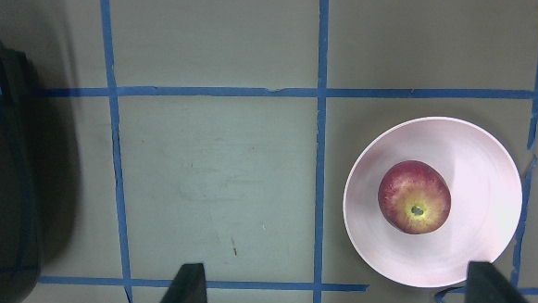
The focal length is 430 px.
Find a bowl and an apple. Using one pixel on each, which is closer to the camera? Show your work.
Bowl: at (476, 166), depth ≈ 49.1 cm
Apple: at (414, 194), depth ≈ 43.3 cm
Depths: 43.3 < 49.1
Answer: apple
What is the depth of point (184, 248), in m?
0.53
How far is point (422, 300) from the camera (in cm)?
53.6
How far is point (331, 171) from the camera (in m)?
0.51
